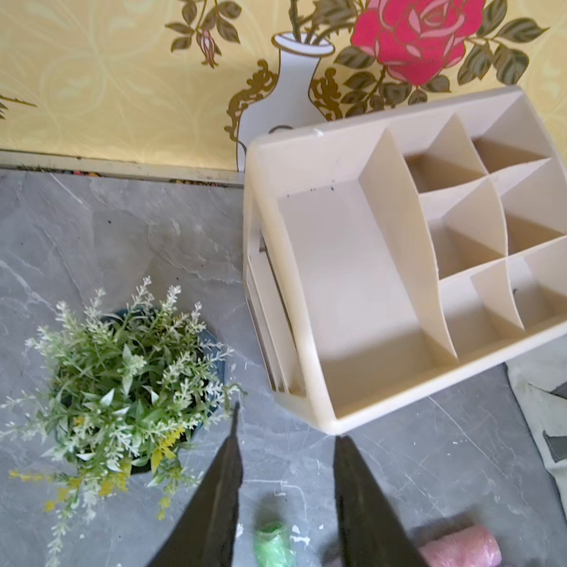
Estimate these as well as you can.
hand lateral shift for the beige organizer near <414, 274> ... Right 8.6 cm.
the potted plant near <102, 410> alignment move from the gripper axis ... Left 12.4 cm, down 8.7 cm.
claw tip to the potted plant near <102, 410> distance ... 17.8 cm.
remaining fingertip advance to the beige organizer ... 12.3 cm.
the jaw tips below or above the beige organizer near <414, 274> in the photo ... Below.
